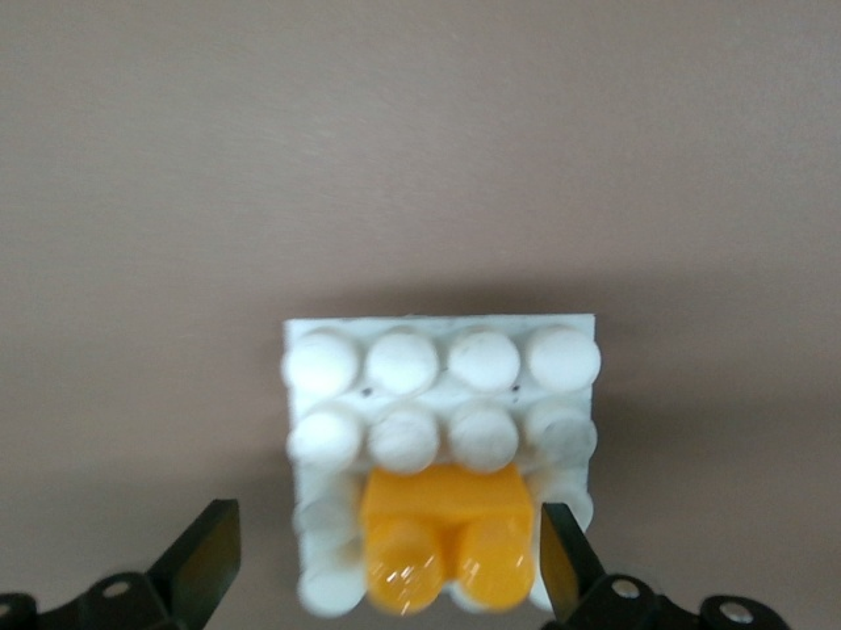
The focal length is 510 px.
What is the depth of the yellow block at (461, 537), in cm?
18.5
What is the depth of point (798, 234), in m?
0.217
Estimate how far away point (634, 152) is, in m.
0.209
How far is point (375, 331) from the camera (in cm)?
21.0
